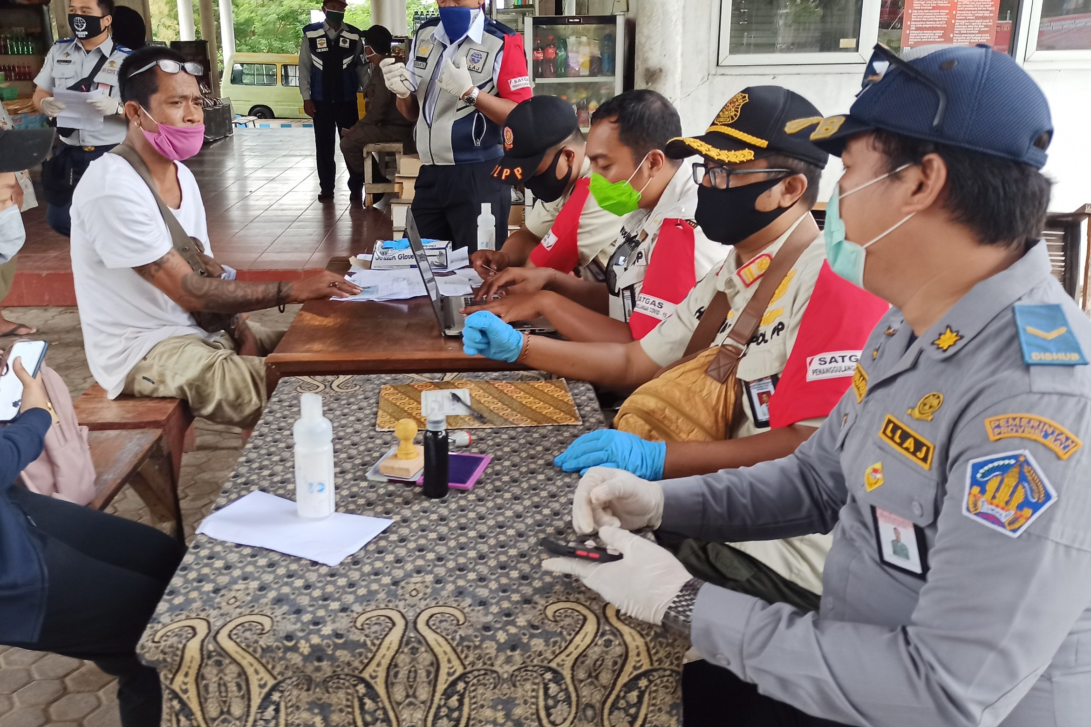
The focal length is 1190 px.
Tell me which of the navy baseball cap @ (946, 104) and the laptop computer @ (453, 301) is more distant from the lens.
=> laptop computer
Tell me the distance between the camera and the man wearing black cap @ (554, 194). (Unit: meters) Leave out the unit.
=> 2.79
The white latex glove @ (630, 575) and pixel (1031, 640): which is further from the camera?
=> white latex glove @ (630, 575)
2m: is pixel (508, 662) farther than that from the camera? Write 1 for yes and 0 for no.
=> 0
